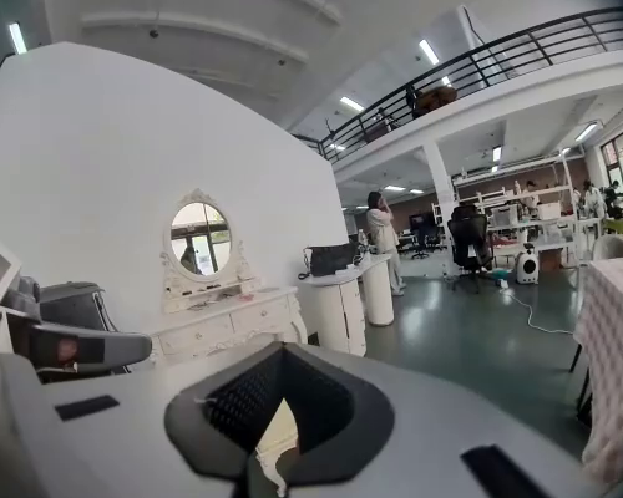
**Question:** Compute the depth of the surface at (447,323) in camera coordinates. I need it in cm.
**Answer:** That's 167.1 cm.

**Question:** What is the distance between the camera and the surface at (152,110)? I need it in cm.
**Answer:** That's 98.2 cm.

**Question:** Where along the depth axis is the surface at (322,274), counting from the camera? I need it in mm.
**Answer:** Looks like 1524 mm.

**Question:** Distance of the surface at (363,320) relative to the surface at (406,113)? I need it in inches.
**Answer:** Approximately 153.3 in.

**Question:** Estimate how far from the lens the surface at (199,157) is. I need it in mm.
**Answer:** It's about 1260 mm away.

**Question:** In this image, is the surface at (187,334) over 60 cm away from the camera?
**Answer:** Yes

